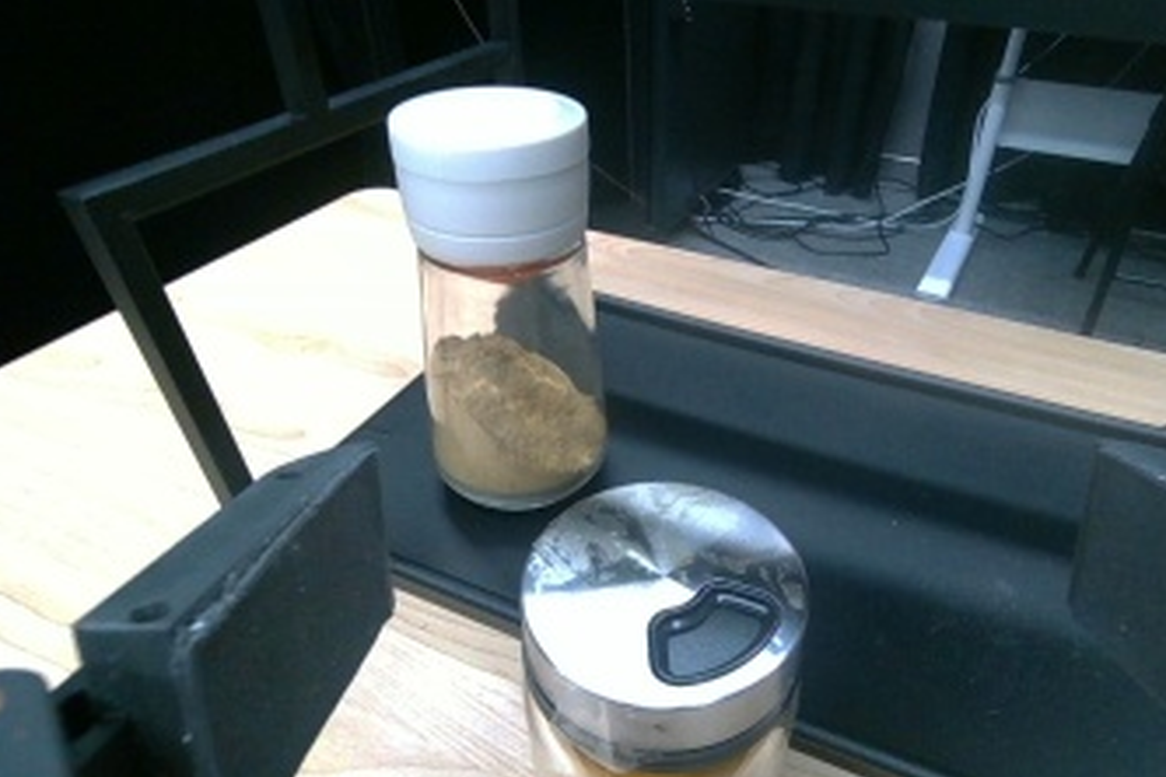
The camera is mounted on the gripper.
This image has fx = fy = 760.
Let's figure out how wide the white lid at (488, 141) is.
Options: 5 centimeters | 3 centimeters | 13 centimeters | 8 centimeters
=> 5 centimeters
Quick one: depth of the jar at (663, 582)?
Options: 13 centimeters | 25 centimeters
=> 13 centimeters
